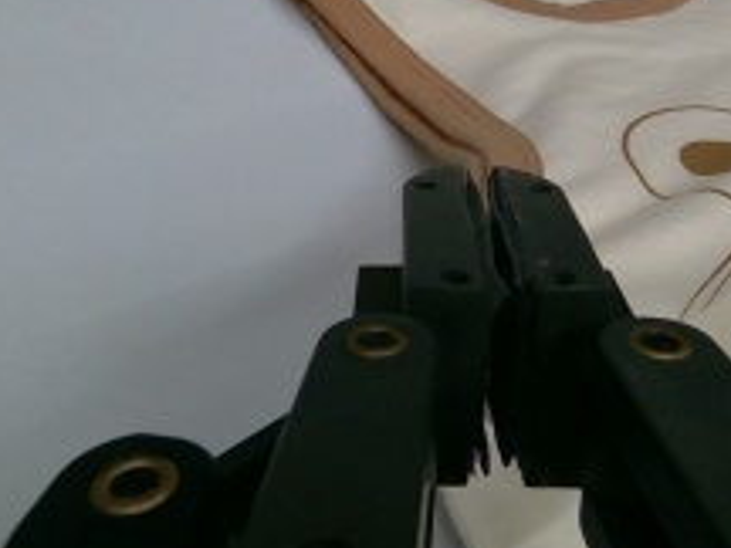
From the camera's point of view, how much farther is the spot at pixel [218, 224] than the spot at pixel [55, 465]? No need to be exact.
Close to 1 inch.
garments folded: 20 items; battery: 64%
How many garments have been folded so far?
20 items
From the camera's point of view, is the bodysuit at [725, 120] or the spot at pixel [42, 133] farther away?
That's the bodysuit at [725, 120].
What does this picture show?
A dark robot gripper with its jaws nearly closed at the brown edge of a cream fabric item lying on a pale surface.
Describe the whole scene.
A black two-jawed gripper with brass-coloured rings at its joints reaches in from the bottom of the view. Its tips meet at the brown trim of a cream cloth item, which has a simple brown line drawing on it. The rest of the background is a plain, pale bluish-grey surface.
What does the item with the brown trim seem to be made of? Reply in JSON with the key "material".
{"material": "fabric"}
